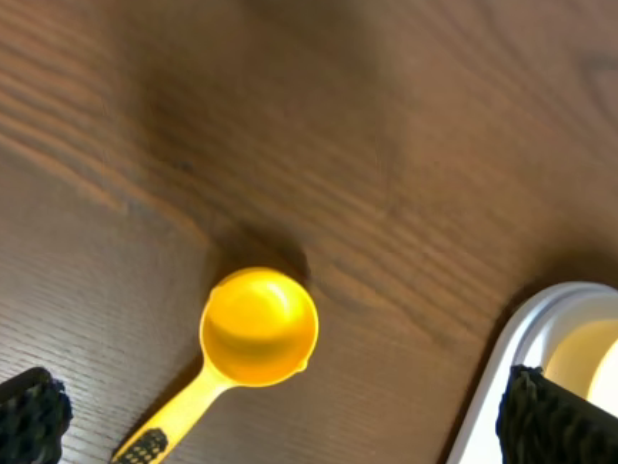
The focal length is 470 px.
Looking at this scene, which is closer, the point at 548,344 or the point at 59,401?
the point at 59,401

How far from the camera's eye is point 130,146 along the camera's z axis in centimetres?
25.4

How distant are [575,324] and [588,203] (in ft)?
0.370

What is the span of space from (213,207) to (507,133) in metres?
0.221

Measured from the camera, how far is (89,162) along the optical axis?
0.811ft

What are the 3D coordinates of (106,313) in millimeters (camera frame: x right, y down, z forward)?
(-112, 45, 250)

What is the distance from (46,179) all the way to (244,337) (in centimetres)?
14.1

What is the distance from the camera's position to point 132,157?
0.836 feet

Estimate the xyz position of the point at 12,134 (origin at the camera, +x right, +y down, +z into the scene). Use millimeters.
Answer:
(-155, -51, 234)

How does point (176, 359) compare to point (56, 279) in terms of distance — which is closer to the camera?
point (56, 279)

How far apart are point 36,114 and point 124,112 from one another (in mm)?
45

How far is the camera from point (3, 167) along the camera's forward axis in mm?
233

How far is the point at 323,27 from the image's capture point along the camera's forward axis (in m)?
0.294

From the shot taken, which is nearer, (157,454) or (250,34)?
(157,454)

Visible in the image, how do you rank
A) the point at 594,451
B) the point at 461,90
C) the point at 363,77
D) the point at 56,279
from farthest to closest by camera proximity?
the point at 461,90 → the point at 363,77 → the point at 56,279 → the point at 594,451

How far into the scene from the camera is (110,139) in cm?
25.1

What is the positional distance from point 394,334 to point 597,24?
294 millimetres

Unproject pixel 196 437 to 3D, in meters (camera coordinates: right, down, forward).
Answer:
(-0.067, 0.121, 0.268)

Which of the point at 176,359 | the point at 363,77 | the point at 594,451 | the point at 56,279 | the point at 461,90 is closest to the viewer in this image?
the point at 594,451

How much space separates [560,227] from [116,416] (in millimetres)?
337

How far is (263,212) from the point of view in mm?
281

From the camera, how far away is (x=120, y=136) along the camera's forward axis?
9.94 inches

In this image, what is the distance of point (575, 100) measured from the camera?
1.204ft
